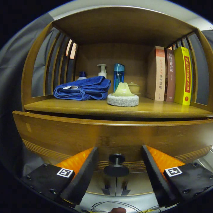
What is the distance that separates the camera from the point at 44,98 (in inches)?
12.09

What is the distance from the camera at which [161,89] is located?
328 mm

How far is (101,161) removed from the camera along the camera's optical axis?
0.475 feet

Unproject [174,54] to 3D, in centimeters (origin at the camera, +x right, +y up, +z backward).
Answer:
(27.8, 26.7, -28.3)

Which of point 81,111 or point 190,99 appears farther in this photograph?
point 190,99

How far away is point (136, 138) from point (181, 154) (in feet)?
0.404

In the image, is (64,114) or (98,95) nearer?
(64,114)

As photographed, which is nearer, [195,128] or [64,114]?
[195,128]

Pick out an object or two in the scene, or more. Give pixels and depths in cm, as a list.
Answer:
- folded blue towel (82,88): 29.5 cm
- countertop (93,108): 18.8 cm
- blue bottle (118,75): 44.3 cm
- pump bottle (102,70): 47.7 cm

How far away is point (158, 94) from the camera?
1.101ft

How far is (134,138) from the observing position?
0.435 feet

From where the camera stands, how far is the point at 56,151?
0.156 meters

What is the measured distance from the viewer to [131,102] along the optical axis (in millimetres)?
210

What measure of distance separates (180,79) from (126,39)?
0.382 m

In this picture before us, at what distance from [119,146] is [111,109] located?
7.6cm

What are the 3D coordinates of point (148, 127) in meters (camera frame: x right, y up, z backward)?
(0.060, -0.034, -0.127)

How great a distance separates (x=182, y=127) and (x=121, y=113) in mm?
111

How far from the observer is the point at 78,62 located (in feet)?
1.677
